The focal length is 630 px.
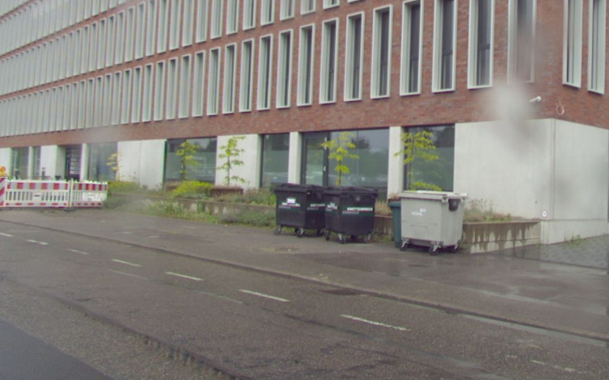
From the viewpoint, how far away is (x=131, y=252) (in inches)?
569

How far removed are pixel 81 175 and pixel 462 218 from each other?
3764 centimetres

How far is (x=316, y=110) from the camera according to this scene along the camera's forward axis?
75.4ft

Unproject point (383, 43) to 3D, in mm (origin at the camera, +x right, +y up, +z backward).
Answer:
(2601, 4712, -20584)

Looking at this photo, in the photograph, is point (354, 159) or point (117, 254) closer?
point (117, 254)

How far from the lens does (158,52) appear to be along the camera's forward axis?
3358cm

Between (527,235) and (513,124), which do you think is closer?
(527,235)

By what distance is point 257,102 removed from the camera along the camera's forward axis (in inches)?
1028

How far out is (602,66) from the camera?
16.8m

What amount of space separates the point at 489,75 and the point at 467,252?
212 inches

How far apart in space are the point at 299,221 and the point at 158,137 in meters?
18.7

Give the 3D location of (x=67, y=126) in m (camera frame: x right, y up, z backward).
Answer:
(-15.27, 4.15, -44.22)

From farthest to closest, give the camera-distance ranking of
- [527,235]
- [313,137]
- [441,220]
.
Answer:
[313,137] → [527,235] → [441,220]

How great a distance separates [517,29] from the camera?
53.4ft

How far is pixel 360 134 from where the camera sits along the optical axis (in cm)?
2103

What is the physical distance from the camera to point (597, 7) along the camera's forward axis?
664 inches

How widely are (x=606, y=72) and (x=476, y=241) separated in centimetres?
713

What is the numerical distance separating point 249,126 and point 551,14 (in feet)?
46.8

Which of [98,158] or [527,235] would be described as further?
[98,158]

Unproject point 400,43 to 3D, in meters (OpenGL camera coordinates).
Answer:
(3.04, 4.52, -19.61)

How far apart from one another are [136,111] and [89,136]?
6680mm

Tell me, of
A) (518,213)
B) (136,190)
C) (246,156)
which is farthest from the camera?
(136,190)

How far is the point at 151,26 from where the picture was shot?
34515 mm
